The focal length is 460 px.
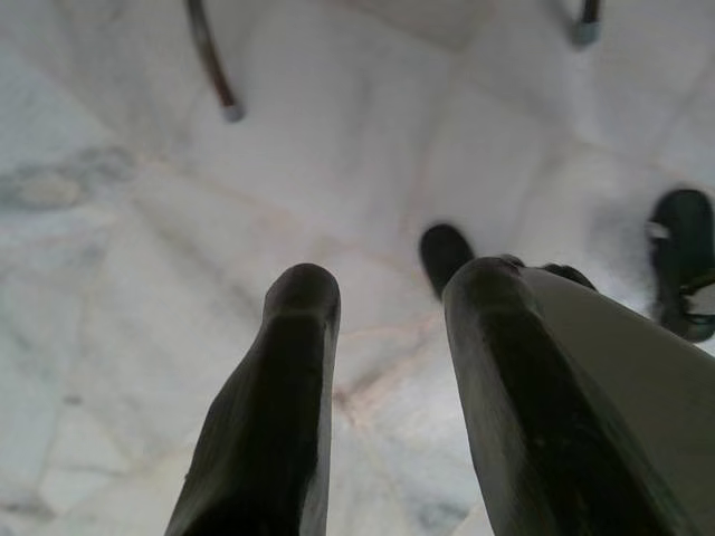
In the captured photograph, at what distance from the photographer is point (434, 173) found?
1.827 feet

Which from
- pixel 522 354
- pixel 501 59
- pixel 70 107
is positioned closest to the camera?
pixel 522 354

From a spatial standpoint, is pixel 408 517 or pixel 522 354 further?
pixel 408 517

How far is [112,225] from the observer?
24.47 inches

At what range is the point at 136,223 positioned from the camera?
2.020 ft

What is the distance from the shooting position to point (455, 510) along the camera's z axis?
60.9 cm

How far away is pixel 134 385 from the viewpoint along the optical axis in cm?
65.3

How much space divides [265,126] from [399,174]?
0.586ft

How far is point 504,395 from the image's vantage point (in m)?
0.06

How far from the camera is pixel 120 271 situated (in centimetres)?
63.1

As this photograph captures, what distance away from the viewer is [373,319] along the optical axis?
1.937 feet

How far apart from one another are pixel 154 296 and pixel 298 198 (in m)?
0.25

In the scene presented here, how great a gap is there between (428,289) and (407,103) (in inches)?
9.05

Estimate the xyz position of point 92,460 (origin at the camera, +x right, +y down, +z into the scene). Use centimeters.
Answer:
(-40.4, 29.2, 68.3)

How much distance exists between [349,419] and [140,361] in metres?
0.31

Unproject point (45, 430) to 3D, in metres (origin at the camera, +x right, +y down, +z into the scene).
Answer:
(-0.479, 0.249, 0.690)

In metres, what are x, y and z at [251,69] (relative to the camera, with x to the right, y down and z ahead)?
(-0.134, -0.244, 0.562)

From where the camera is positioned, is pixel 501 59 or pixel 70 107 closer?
pixel 501 59

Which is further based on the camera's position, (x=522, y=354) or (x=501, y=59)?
(x=501, y=59)

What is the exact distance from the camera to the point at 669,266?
51.8cm

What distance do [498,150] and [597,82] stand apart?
13.2 cm

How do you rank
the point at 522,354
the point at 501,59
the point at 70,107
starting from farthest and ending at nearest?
the point at 70,107, the point at 501,59, the point at 522,354

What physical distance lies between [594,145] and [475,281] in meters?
0.53
